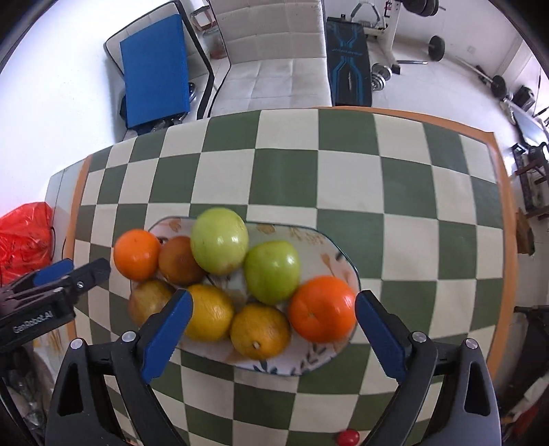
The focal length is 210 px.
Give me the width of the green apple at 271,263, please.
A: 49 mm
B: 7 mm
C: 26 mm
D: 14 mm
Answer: A: 49 mm
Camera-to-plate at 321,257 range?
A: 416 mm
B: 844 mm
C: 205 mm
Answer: C: 205 mm
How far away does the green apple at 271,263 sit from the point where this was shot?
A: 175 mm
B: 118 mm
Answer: A: 175 mm
